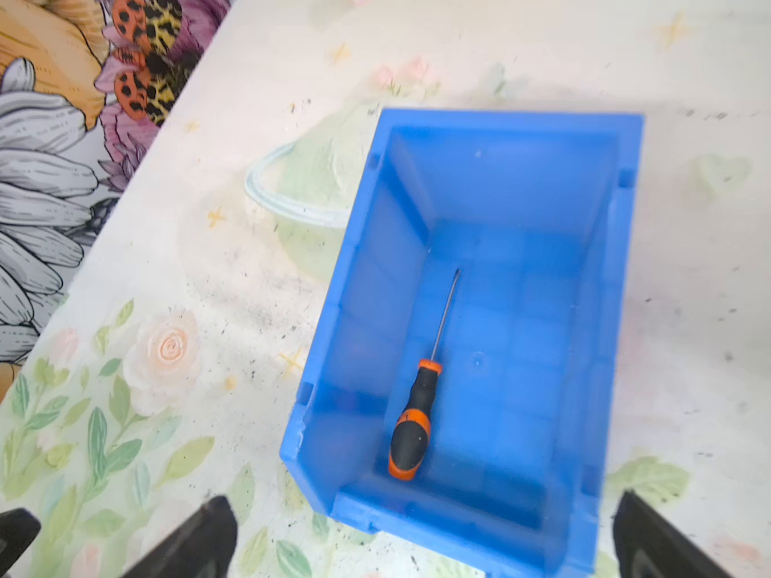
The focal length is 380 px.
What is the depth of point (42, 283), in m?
0.474
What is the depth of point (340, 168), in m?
0.390
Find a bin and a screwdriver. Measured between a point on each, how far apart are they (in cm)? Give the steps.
Bin: at (396, 243), depth ≈ 27.5 cm
Screwdriver: at (414, 418), depth ≈ 28.0 cm
Gap in the image plane ≈ 11.9 cm
Depth gap = 28.0 - 27.5 = 0.5 cm
Straight-line distance = √(gap in the image plane² + depth gap²) = √(11.9² + 0.5²) = 11.9 cm
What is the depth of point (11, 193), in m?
0.426
